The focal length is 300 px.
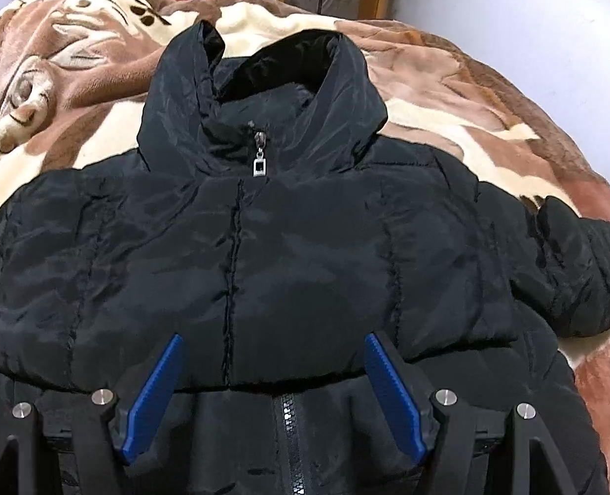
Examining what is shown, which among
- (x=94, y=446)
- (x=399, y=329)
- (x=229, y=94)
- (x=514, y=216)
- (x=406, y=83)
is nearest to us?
(x=94, y=446)

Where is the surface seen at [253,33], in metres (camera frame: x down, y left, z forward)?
(-0.574, 0.121, 0.653)

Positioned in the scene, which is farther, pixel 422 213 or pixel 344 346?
pixel 422 213

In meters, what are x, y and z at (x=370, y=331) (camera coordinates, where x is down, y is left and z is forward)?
(0.046, -0.036, 0.160)

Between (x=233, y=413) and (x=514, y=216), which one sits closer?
(x=233, y=413)

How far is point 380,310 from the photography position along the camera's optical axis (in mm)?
166

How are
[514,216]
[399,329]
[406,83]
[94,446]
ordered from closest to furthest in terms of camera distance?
[94,446] < [399,329] < [514,216] < [406,83]

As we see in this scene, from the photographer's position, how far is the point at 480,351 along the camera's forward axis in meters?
0.173

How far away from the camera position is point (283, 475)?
122 millimetres

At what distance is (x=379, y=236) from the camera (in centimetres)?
19.1

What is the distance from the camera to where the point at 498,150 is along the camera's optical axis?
15.23 inches

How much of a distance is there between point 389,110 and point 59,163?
46.2cm

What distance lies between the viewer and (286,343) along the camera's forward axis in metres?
0.150

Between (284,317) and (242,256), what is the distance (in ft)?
0.137

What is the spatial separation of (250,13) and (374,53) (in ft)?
1.237

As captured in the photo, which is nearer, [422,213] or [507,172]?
[422,213]

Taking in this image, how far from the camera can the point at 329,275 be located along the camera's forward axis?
0.168 metres

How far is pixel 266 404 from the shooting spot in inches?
5.81

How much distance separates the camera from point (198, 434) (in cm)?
12.8

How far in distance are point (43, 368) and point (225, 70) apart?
37.5 centimetres

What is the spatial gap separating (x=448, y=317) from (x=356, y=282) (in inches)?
2.59

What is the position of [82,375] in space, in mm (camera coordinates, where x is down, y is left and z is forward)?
(72, 123, 125)

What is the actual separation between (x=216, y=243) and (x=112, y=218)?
0.254ft
